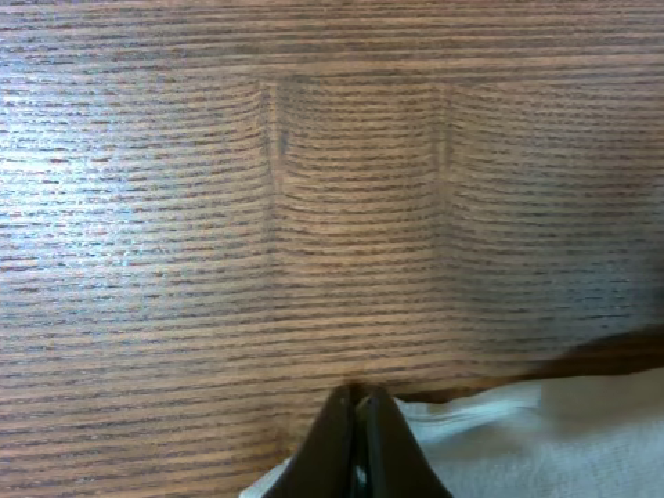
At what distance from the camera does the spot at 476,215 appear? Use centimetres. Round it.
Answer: 10 centimetres
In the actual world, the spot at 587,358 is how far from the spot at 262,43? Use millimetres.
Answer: 104 millimetres
